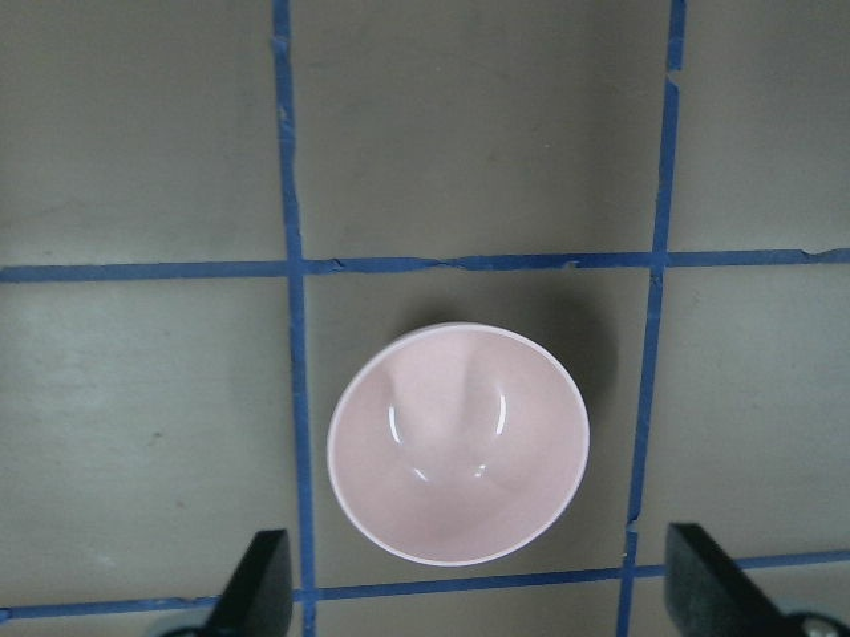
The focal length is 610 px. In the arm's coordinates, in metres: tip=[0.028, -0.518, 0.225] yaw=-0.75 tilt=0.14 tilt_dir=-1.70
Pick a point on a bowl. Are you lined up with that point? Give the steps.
Bowl: at (458, 438)
Spot straight below the gripper: (417, 340)
Offset right in the image ≈ 0.026 m
Offset up in the image ≈ -0.067 m
Image right, in the arm's axes = (cos(yaw), sin(yaw)) = (cos(-0.75), sin(-0.75)) = (0.732, -0.682)
Image up, in the arm's axes = (-sin(yaw), cos(yaw)) = (0.682, 0.732)
Move = offset right × image right + offset up × image up = 0.026 × (0.732, -0.682) + (-0.067) × (0.682, 0.732) = (-0.027, -0.067) m
Goal = tip + move = (0.028, -0.518) + (-0.027, -0.067) = (0.001, -0.585) m
Distance to move = √((-0.027)² + (-0.067)²) = 0.072 m
Lined up (within 0.02 m)? 0.072 ≥ 0.02, so no
